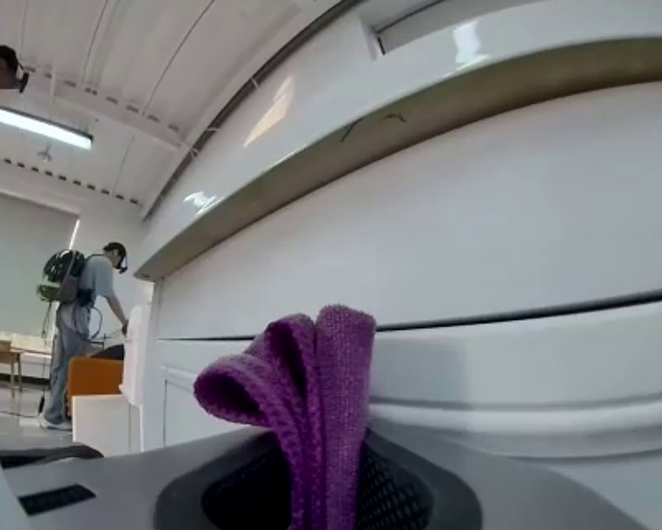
> Report the depth value at point (496, 236). Give it in cm. Roughly is fine.
9 centimeters
> Report the depth value at point (464, 400). Give it in cm. Roughly is fine.
8 centimeters
> Report the depth value at point (192, 154). Give it in cm. Roughly is fine.
255 centimeters
> Report the depth value at point (367, 253). Give it in cm. Roughly is fine.
12 centimeters
> Report the depth value at point (193, 78). Give it in cm. Roughly is fine.
188 centimeters
> Report the depth value at point (228, 269). Give it in cm. Roughly is fine.
21 centimeters
> Give the depth of point (306, 253) relative to the camera. Give it in cm. Roughly is fine.
15 centimeters
> Estimate the real-world distance between point (193, 78) and point (496, 236). Give it in cm. Roughly is fine.
282 centimeters
